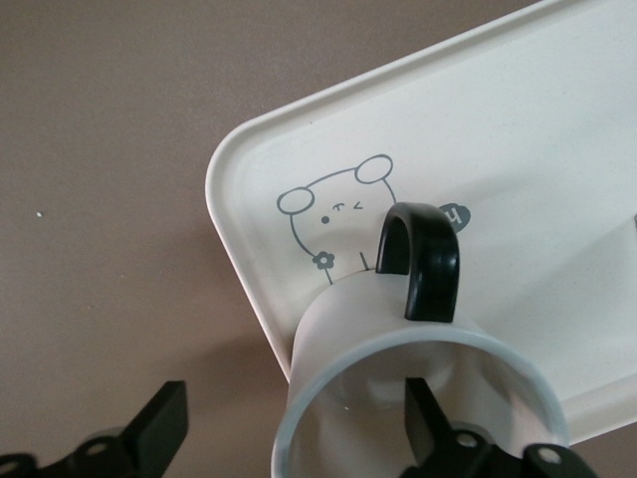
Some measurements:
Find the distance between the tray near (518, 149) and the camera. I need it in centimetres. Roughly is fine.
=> Along the camera's viewing axis, the tray near (518, 149) is 19 centimeters out.
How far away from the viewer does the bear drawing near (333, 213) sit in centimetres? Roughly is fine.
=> The depth at the bear drawing near (333, 213) is 19 centimeters.
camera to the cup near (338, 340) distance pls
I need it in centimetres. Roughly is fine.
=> The photo places the cup near (338, 340) at a depth of 13 centimeters.
